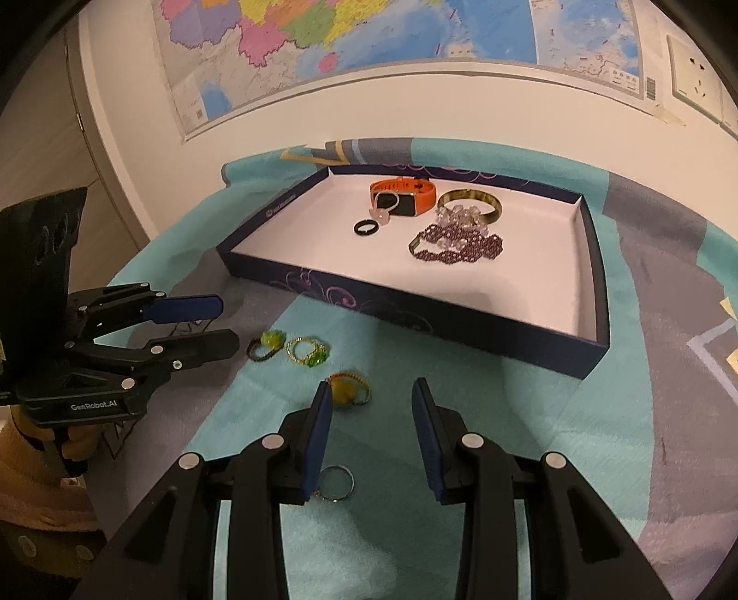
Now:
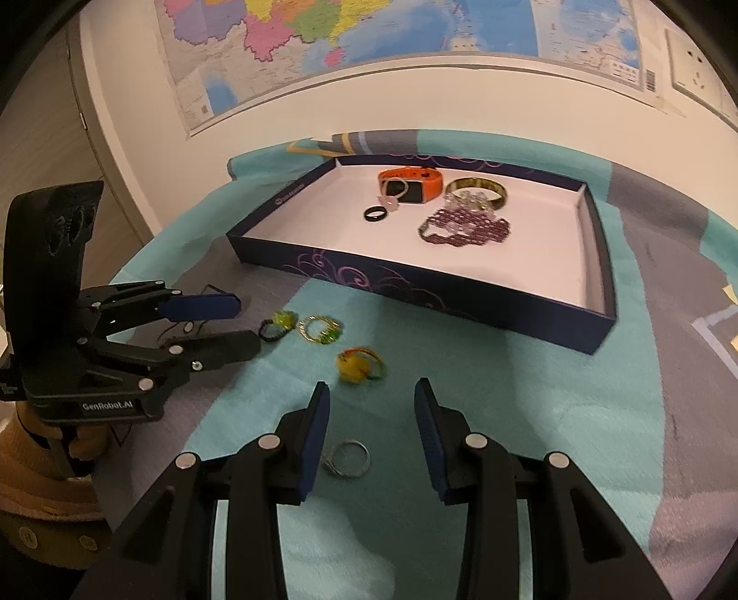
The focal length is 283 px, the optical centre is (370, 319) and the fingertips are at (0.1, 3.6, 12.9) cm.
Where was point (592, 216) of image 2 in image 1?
[587, 231]
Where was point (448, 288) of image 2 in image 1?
[436, 312]
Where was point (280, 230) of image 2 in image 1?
[269, 245]
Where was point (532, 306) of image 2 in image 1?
[522, 332]
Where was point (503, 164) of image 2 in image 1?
[498, 175]
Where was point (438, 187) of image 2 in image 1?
[431, 200]
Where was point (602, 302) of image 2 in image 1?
[594, 326]
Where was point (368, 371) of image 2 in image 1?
[353, 397]
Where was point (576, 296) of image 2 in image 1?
[568, 319]
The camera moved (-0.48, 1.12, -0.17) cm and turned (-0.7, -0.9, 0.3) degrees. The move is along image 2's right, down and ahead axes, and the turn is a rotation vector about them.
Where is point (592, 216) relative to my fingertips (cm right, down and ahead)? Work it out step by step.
Match in image 1: (587, 231)
Lens distortion: too large to triangulate
Estimated depth: about 17.1 cm
Right of the camera: about 18.5 cm
Down from the camera: about -8.6 cm
Offset = (right, down, depth) - fingertips = (18.5, -8.6, 17.1) - (0.1, 3.6, 12.9) = (18.4, -12.2, 4.2) cm
Is that point where the fingertips would close? no
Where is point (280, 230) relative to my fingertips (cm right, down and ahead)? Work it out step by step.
Match in image 1: (269, 245)
Lens distortion: too large to triangulate
Estimated depth: about 26.8 cm
Right of the camera: about -9.3 cm
Down from the camera: about -9.1 cm
Offset = (right, down, depth) - fingertips = (-9.3, -9.1, 26.8) - (0.1, 3.6, 12.9) = (-9.4, -12.7, 13.9) cm
Is that point where the fingertips would close? no
